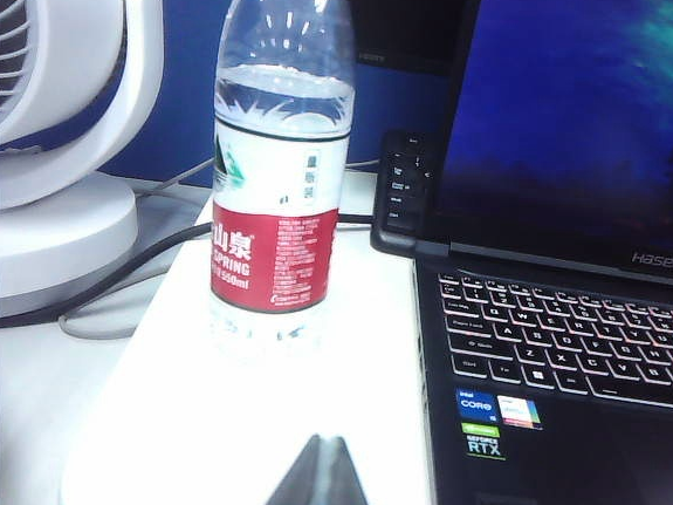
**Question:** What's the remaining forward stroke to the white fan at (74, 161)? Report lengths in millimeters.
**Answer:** 313 millimeters

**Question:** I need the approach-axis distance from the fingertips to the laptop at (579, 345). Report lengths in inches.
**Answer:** 7.1 inches

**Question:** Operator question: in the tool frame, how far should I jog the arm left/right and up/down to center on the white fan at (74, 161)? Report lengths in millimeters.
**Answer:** left 225 millimeters and down 73 millimeters

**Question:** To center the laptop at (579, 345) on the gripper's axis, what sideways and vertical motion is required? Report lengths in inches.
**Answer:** right 5.0 inches and down 5.3 inches

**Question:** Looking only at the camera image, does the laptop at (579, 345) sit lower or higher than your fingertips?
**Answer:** higher

